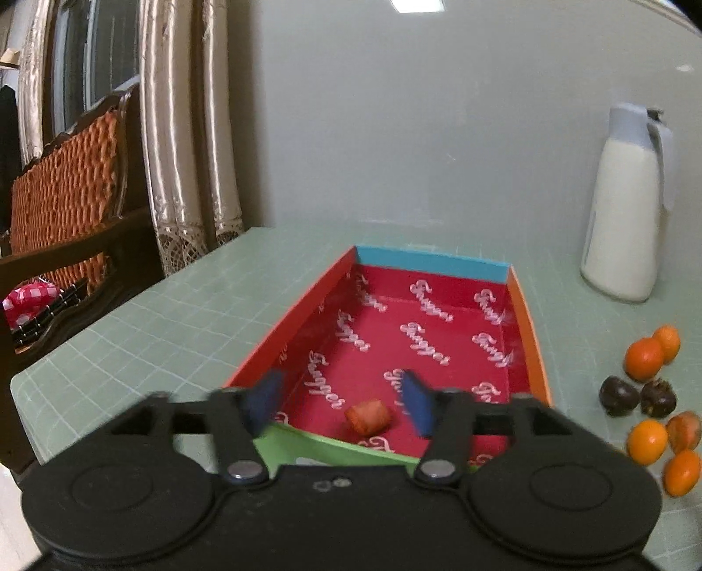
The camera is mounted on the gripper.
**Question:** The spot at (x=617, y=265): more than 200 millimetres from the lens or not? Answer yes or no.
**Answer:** yes

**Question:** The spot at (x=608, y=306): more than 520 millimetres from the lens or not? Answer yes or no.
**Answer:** no

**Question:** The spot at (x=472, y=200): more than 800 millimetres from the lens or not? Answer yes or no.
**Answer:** no

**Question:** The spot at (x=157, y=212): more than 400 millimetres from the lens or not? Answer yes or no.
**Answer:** yes

